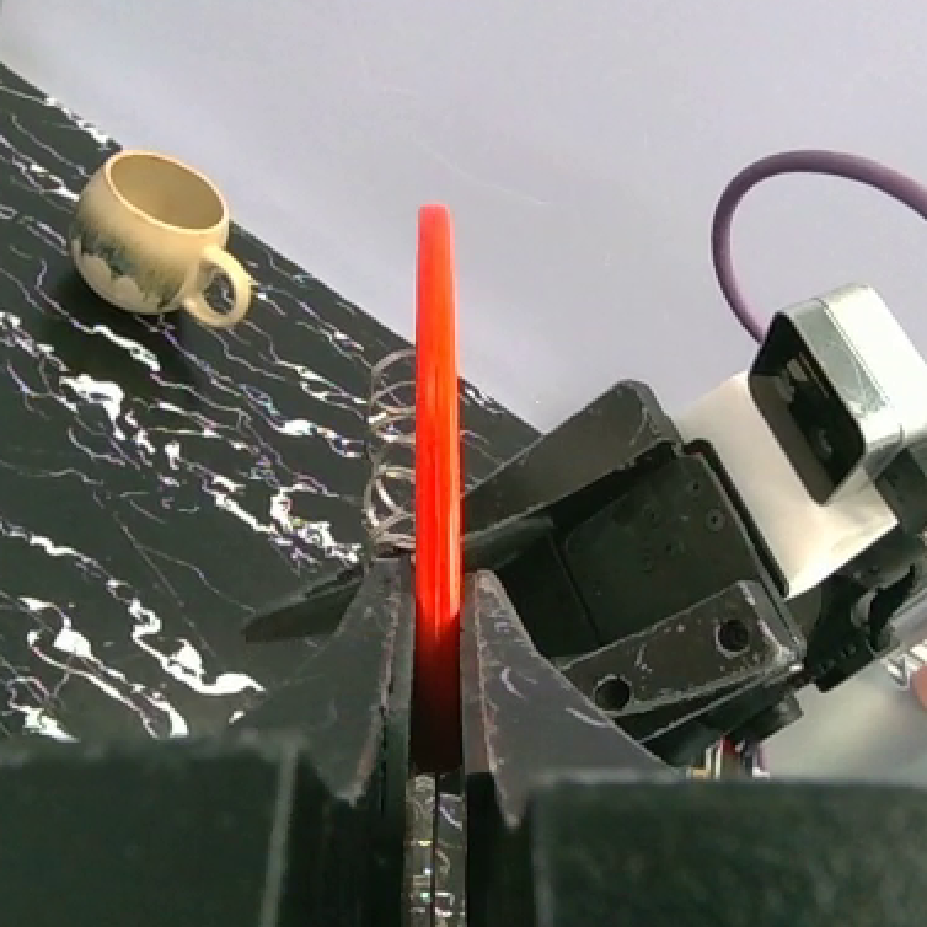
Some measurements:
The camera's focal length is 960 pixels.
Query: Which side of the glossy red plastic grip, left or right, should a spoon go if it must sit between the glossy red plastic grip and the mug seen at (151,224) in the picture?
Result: Left.
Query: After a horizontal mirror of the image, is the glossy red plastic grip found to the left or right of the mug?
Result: Left.
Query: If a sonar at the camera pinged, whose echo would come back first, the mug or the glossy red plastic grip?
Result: The glossy red plastic grip.
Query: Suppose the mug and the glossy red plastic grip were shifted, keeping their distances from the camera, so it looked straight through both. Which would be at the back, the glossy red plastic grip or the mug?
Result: The mug.
